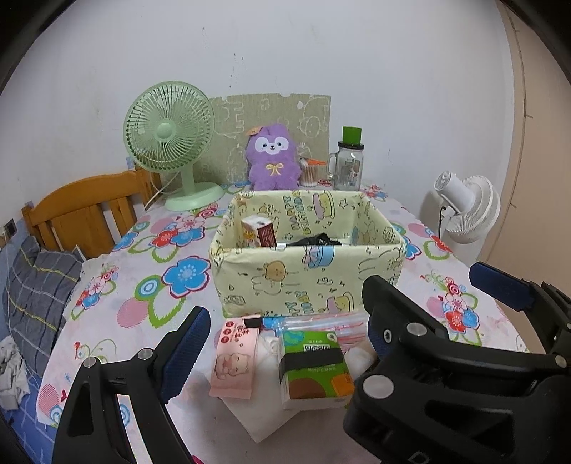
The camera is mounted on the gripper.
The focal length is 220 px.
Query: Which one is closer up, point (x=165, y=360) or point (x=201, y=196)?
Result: point (x=165, y=360)
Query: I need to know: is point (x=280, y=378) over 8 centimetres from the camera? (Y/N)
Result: Y
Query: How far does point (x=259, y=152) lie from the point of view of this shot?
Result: 54.0 centimetres
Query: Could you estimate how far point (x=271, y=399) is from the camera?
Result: 15.2 centimetres
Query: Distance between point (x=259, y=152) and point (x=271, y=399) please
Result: 54.9 centimetres
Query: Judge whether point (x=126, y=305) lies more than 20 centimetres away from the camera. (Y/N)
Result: Y
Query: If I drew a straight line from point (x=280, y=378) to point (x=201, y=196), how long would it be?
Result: 49.8 centimetres
